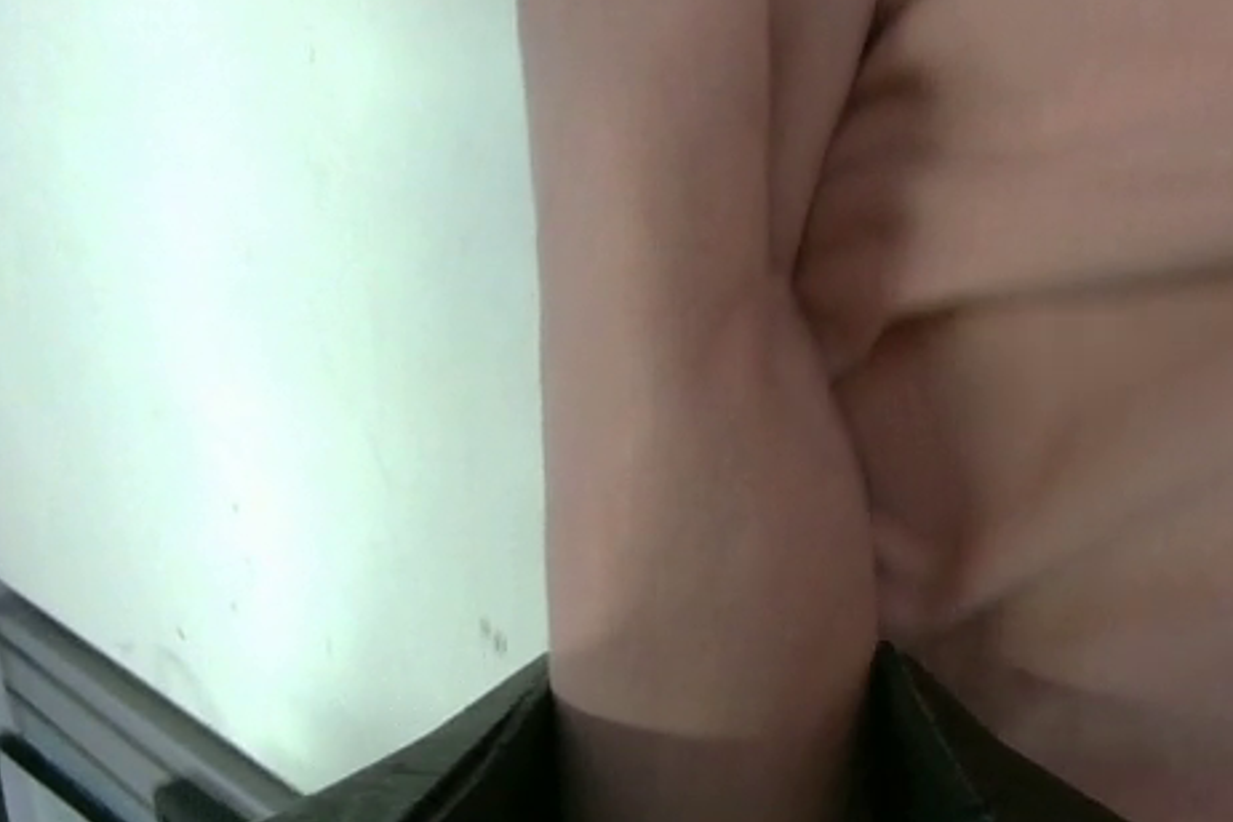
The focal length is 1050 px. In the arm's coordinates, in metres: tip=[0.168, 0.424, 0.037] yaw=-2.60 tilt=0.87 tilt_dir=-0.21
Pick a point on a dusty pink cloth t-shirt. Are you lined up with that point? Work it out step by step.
Dusty pink cloth t-shirt: at (1202, 254)
Spot straight below the gripper: (815, 637)
Error right in the image: about 0.053 m
Error up in the image: about 0.059 m
Image right, in the arm's axes = (cos(yaw), sin(yaw)) = (cos(-2.60), sin(-2.60)) = (-0.857, -0.516)
Image up, in the arm's axes = (-sin(yaw), cos(yaw)) = (0.516, -0.857)
Move = error right * image right + error up * image up = 0.053 * (-0.857, -0.516) + 0.059 * (0.516, -0.857) = (-0.015, -0.078) m
New position = tip + move = (0.168, 0.424) + (-0.015, -0.078) = (0.153, 0.346) m
Distance to move = sqrt((-0.015)^2 + (-0.078)^2) = 0.079 m
Lined up (within 0.02 m)? 0.079 >= 0.02, so no
